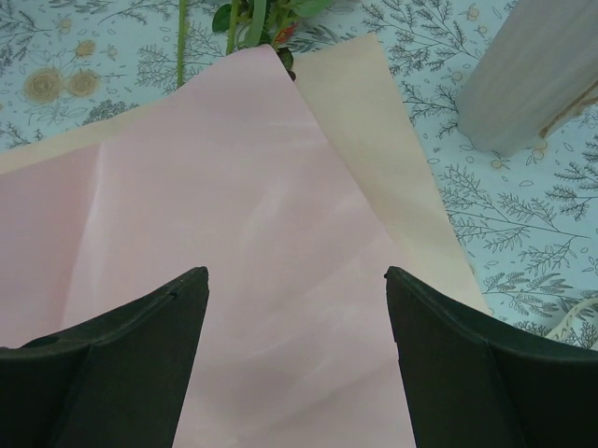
Camera distance of pixel (64, 108)? -> 0.354 metres
Camera distance of pixel (249, 83)? -> 0.323 metres
Camera distance of pixel (54, 349)? -> 0.066 metres
Camera distance of pixel (304, 382)? -> 0.292 metres
Camera distance of pixel (220, 180)? -> 0.329 metres
Camera distance of pixel (488, 132)? -> 0.292 metres
the depth at pixel (310, 304)? -> 0.303 metres
How far would I have to move to get from pixel (220, 180) to pixel (310, 304) in a straight line? -> 0.135 metres
